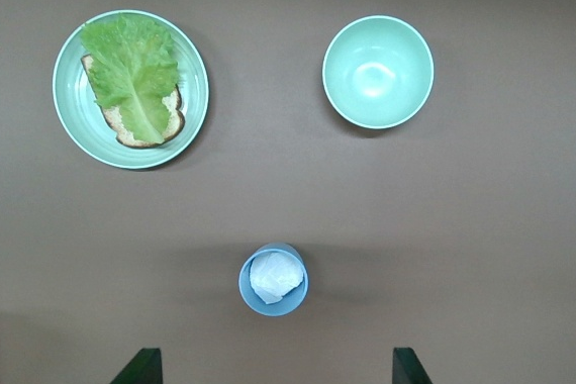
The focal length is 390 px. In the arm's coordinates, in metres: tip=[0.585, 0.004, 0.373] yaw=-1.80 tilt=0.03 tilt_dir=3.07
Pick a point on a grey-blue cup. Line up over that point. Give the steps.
Grey-blue cup: pixel (272, 280)
Going straight down, the gripper lands at: (294, 219)
Error right in the picture ≈ -0.029 m
Error up in the picture ≈ -0.069 m
Picture right, in the arm's axes = (cos(yaw), sin(yaw)) = (cos(-1.80), sin(-1.80)) = (-0.227, -0.974)
Picture up, in the arm's axes = (-sin(yaw), cos(yaw)) = (0.974, -0.227)
Move = error right × picture right + error up × picture up = -0.029 × (-0.227, -0.974) + (-0.069) × (0.974, -0.227) = (-0.061, 0.044) m
New position = tip + move = (0.585, 0.004) + (-0.061, 0.044) = (0.524, 0.048) m
Distance to move = √((-0.061)² + 0.044²) = 0.075 m
Lined up before the move (within 0.02 m)? 0.075 ≥ 0.02, so no
